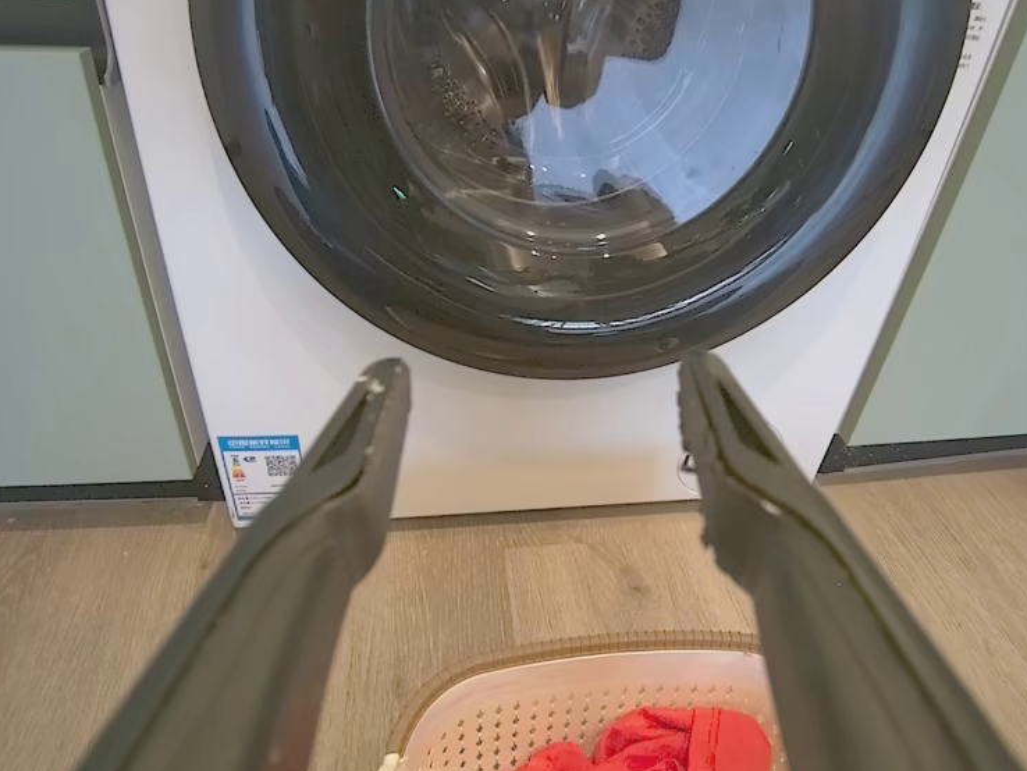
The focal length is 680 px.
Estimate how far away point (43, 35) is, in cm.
39.4
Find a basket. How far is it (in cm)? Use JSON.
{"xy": [543, 696], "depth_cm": 45.2}
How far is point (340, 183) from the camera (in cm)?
45.0
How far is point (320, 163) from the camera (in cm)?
43.9
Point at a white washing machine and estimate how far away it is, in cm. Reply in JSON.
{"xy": [555, 53], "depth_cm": 47.2}
